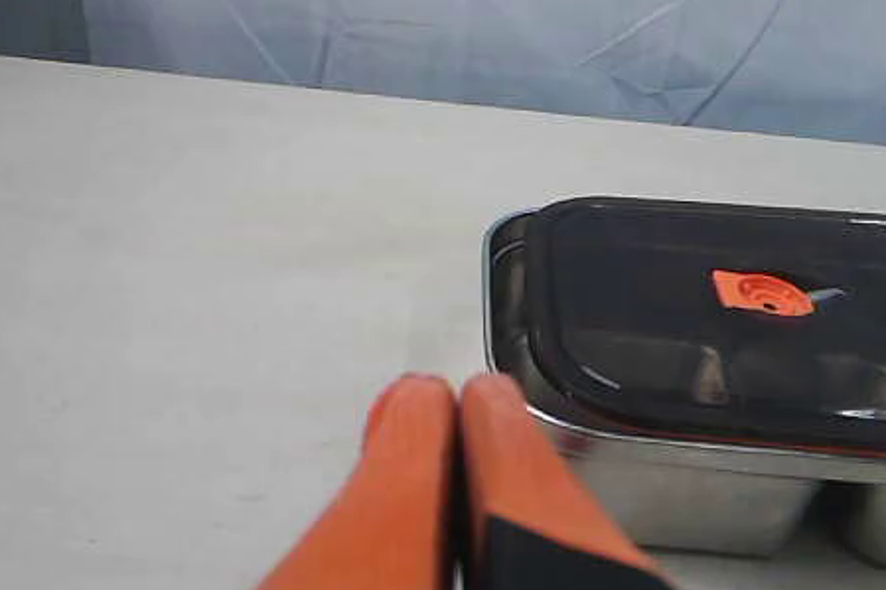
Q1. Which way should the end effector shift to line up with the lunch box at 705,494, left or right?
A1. right

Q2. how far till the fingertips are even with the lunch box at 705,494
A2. 18.2 cm

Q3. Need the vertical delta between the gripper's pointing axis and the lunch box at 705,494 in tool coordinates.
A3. 14.7 cm down

